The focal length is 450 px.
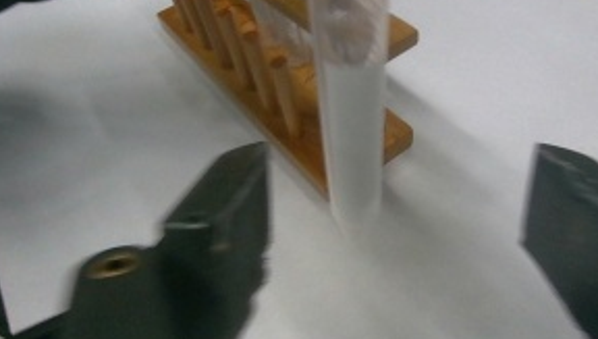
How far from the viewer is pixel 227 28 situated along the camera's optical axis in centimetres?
27.9

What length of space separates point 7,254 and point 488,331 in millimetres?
263

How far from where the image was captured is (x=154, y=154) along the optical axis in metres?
0.308

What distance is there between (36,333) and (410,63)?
30.3cm

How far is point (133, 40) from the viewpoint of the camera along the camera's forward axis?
0.397 meters

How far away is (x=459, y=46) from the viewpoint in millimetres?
332

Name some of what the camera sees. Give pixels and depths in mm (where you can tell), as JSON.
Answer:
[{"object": "tube", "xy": [351, 111]}, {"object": "wooden rack", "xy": [279, 80], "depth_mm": 245}]

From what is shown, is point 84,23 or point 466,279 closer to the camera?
point 466,279

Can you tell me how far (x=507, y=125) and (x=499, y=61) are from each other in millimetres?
65

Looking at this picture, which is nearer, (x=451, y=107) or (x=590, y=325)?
(x=590, y=325)

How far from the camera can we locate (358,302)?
0.223m

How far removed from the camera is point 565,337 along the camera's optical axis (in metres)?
0.195

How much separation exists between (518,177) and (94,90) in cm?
30.9

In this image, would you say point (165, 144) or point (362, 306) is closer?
point (362, 306)

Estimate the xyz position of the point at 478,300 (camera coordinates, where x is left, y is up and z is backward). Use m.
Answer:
(-0.087, -0.064, -0.212)

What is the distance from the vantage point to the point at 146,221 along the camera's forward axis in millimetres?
275

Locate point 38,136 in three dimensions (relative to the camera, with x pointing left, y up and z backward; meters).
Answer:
(0.180, 0.024, -0.337)

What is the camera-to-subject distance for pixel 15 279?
26.6cm
